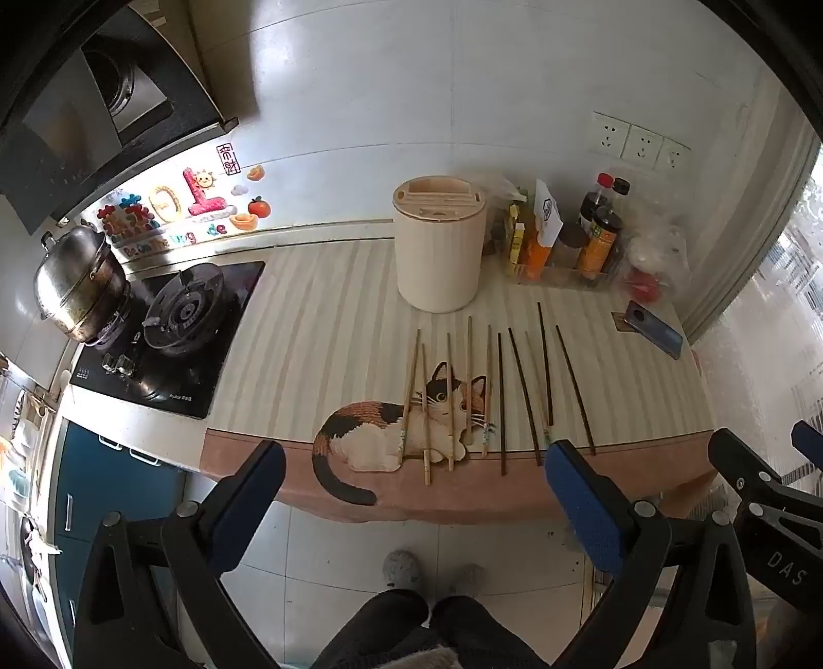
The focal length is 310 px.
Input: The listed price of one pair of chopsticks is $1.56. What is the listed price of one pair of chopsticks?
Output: The listed price of one pair of chopsticks is $1.56.
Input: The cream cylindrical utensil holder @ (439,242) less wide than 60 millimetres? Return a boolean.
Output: false
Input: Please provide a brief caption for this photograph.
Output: Kitchen counter viewed between robotic grippers
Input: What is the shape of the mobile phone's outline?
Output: The mobile phone has a rectangular outline with rounded corners.
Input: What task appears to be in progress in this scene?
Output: Sorting or collecting chopsticks
